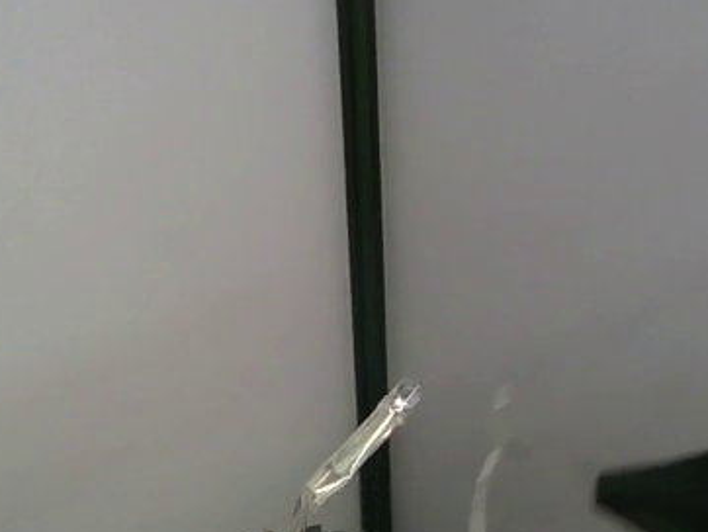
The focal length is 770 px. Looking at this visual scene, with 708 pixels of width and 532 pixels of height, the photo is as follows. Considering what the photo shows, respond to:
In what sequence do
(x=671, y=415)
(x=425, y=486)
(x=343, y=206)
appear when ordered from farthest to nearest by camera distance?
(x=425, y=486), (x=343, y=206), (x=671, y=415)

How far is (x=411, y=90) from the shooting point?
810mm

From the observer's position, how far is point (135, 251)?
0.633m

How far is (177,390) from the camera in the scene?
691 millimetres

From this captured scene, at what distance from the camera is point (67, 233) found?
22.70 inches

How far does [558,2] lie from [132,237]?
1.393 ft

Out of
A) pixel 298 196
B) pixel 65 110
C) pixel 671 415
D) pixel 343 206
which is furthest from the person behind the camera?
pixel 343 206

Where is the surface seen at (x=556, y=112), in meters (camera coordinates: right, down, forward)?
(0.183, -0.140, 0.724)

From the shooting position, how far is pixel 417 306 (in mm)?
875

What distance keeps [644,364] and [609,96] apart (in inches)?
9.77

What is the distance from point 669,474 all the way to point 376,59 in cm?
58.6

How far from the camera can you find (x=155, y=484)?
68.2cm

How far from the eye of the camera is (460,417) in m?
0.877

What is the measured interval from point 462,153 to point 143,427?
16.22 inches

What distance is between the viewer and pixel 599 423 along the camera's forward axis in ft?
2.541

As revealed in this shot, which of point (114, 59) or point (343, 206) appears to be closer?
point (114, 59)

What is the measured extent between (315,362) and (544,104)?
0.360 m

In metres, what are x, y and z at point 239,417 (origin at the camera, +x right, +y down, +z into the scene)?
(-0.117, 0.153, 0.765)

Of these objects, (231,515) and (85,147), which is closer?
(85,147)

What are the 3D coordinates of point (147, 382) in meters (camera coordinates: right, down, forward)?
(-0.182, 0.103, 0.660)

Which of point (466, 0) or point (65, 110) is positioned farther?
point (466, 0)

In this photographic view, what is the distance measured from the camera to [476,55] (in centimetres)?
75.8

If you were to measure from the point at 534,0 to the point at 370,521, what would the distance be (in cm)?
63.6
